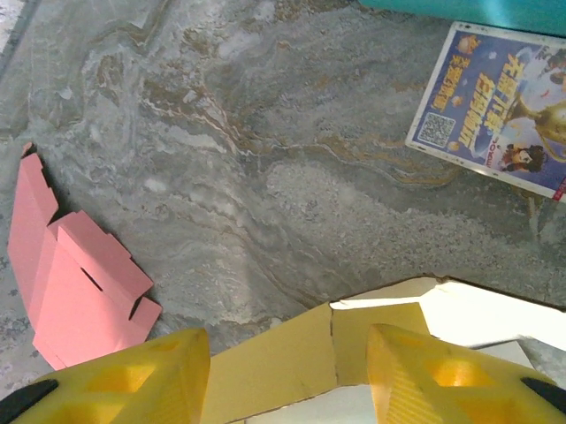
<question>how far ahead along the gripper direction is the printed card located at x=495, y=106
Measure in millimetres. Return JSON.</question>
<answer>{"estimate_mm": 89}</answer>
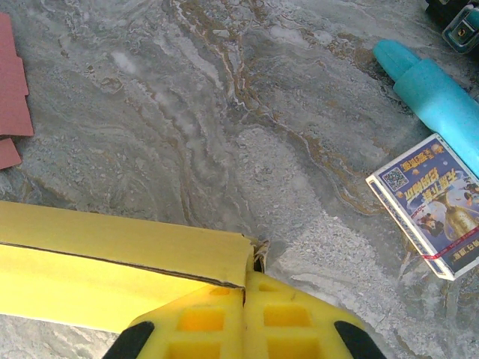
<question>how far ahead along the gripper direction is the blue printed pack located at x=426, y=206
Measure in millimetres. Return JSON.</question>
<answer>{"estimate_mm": 109}</answer>
